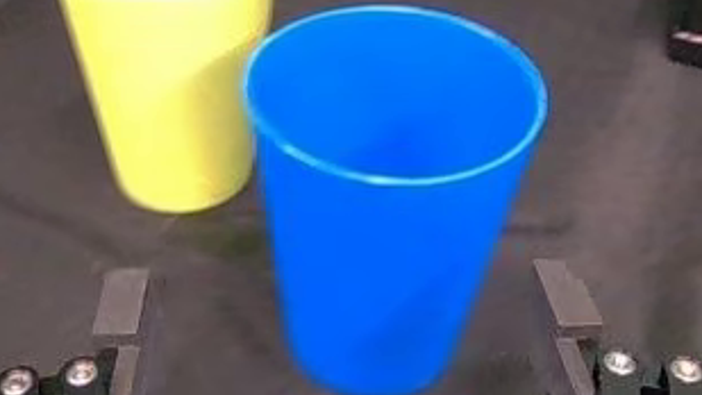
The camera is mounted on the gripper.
breadth of the blue cup: 5.3 cm
physical length of the blue cup: 9.2 cm
